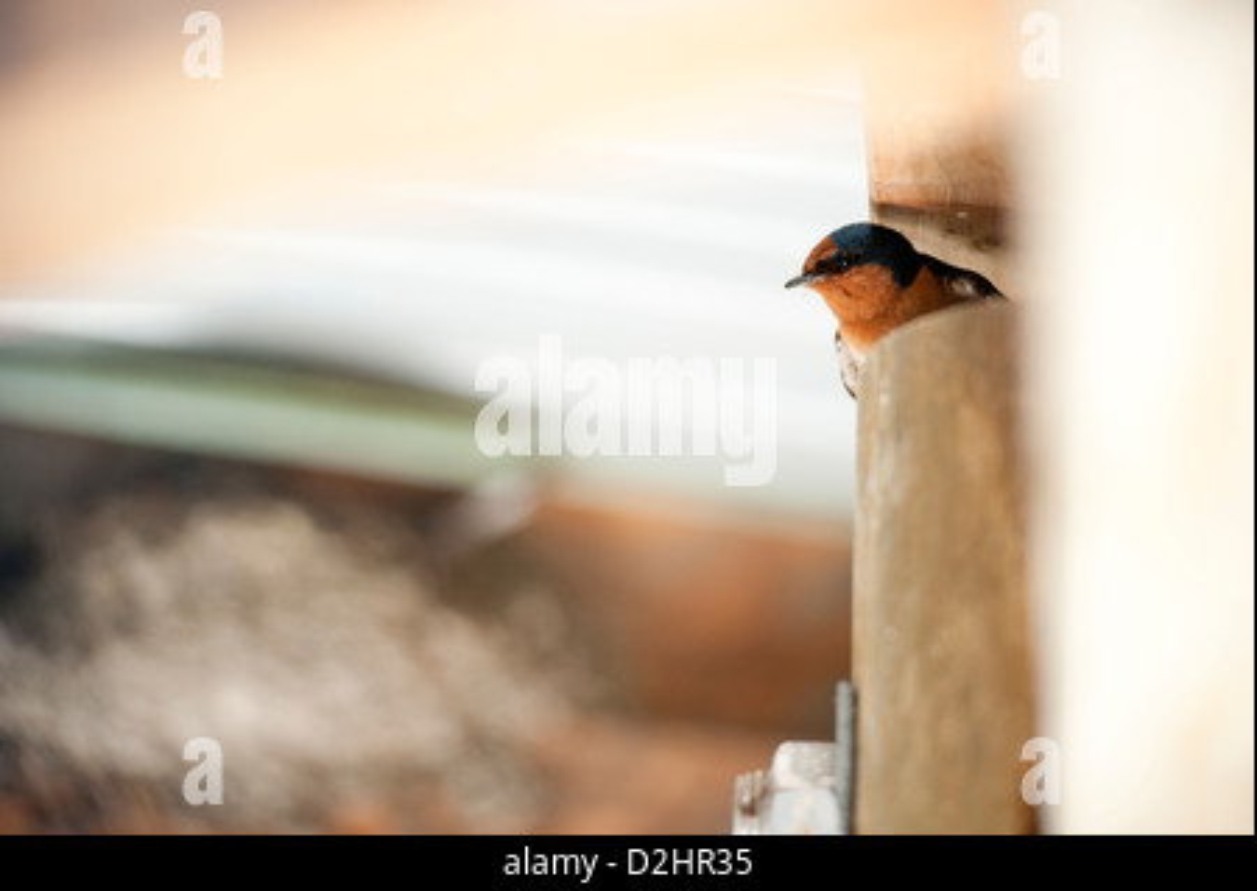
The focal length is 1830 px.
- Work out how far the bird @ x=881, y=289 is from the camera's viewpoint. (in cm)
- 51.4 centimeters
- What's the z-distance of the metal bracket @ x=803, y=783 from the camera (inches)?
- 14.8 inches
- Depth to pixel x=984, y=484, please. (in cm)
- 35.0 centimeters
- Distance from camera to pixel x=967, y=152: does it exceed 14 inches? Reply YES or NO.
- YES
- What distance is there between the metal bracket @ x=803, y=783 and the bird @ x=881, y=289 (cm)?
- 18.1 centimeters
